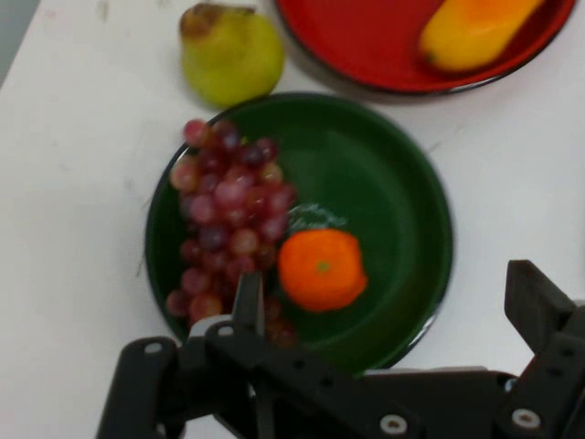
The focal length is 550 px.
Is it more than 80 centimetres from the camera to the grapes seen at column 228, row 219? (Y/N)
N
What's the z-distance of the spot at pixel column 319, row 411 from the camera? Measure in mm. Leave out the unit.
100
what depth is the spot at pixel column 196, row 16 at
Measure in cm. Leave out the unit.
36.2
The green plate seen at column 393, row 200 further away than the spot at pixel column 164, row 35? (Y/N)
N
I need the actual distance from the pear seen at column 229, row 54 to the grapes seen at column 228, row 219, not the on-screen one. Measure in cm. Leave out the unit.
11.3
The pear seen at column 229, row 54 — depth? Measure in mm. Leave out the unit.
379
